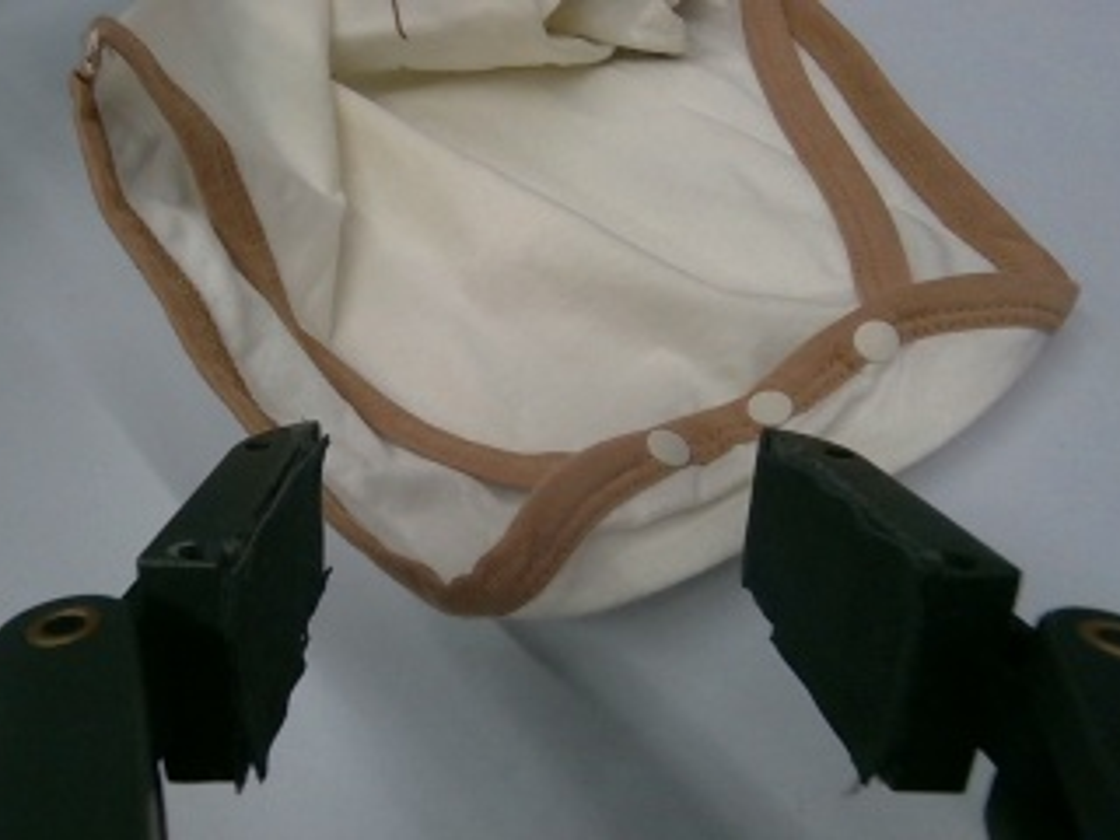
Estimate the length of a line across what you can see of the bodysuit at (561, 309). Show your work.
Physical size ≈ 20.0 cm
Opposite edges: (166, 309), (1072, 309)
Size in the image = 1072 − 166 = 906 px
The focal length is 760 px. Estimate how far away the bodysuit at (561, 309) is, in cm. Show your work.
Distance = focal length × physical size ÷ size in the image = 760 × 20.0 ÷ 906 = 16.8 cm
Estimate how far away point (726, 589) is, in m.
0.145
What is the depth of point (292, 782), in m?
0.136
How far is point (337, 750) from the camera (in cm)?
13.8
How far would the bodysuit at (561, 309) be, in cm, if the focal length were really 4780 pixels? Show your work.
Distance = focal length × physical size ÷ size in the image = 4780 × 20.0 ÷ 906 = 105.5 cm
